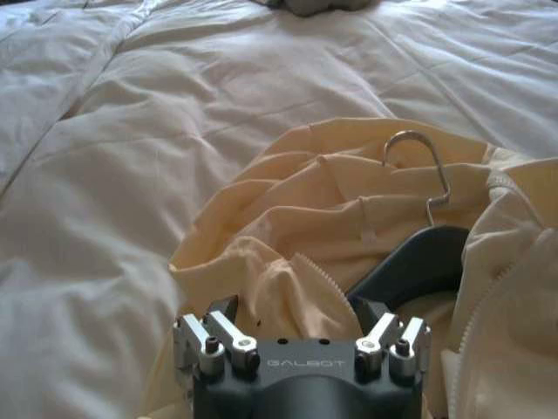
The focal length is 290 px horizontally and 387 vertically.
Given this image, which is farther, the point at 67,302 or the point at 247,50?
the point at 247,50

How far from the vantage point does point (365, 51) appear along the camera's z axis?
54.2 cm

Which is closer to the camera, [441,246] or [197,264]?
[441,246]

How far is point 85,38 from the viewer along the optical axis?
0.665 meters

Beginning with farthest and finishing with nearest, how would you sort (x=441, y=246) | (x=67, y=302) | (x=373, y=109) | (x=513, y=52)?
(x=513, y=52) > (x=373, y=109) > (x=67, y=302) > (x=441, y=246)

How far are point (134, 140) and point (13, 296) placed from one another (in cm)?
20.4

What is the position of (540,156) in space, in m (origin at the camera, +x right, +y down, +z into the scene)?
(0.293, -0.046, 0.320)

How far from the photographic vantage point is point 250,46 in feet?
2.068

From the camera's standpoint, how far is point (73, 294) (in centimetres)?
26.8

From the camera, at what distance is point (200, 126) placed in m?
0.440

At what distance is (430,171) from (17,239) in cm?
46.3

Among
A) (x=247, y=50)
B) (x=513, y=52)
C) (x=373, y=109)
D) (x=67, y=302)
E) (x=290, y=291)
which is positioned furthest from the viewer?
(x=247, y=50)

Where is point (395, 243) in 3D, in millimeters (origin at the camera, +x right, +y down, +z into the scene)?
(105, 22, 266)

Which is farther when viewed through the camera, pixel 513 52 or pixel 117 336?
pixel 513 52

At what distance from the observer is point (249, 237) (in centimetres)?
23.4

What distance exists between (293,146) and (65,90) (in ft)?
1.556

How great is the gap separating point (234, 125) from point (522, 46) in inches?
19.83

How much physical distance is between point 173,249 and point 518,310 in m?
0.300

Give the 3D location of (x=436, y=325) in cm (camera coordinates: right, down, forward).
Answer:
(11.8, 6.6, 21.7)

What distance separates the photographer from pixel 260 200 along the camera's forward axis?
303 millimetres

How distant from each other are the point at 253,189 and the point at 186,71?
36.4 cm

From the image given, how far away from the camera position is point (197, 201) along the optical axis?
0.345m

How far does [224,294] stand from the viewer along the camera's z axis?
221 millimetres
